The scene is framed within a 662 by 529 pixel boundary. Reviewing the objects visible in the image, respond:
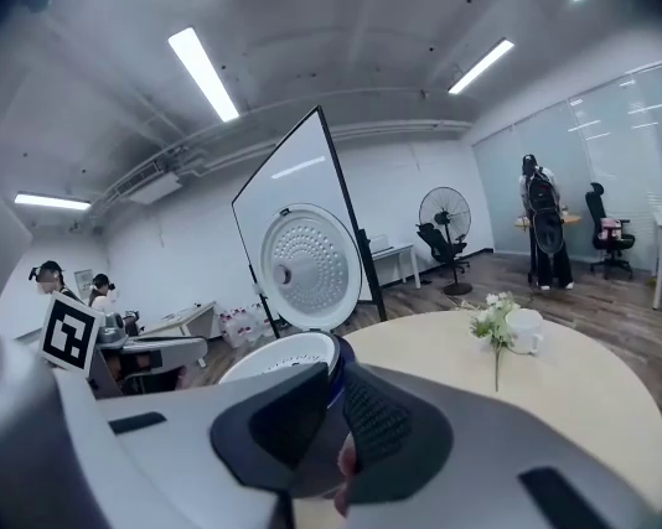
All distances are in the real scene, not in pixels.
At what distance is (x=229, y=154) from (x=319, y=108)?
7.820ft

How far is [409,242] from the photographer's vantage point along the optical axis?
10.469ft

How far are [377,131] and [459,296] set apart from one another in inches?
111.23

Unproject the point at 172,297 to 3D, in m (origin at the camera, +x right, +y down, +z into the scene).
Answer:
(-2.952, 0.593, 2.870)

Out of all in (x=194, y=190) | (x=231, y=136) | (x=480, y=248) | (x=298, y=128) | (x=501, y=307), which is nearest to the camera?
(x=501, y=307)

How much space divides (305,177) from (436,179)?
3.38 meters

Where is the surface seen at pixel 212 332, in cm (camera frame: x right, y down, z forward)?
(-217.8, 122.6, 297.9)

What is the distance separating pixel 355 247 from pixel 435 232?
2921 millimetres

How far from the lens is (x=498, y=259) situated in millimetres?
2757

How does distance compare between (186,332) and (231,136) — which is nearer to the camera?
(186,332)

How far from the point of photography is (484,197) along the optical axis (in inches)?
123.59

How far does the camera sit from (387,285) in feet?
10.76

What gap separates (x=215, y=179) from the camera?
9.275ft

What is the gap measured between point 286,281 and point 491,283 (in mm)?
2875

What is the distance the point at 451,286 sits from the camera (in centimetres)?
235.7

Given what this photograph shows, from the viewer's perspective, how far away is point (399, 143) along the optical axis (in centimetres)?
305.8

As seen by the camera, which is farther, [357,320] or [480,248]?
[480,248]

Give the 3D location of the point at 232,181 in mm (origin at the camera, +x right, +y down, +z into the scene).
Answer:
(-1684, -1425, 2862)

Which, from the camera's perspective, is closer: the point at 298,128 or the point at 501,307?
the point at 501,307

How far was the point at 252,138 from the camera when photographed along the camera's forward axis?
8.556 feet

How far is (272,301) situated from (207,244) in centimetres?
318.8

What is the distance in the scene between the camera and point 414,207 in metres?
3.15

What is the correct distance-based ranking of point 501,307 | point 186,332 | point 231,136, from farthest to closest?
point 231,136
point 186,332
point 501,307
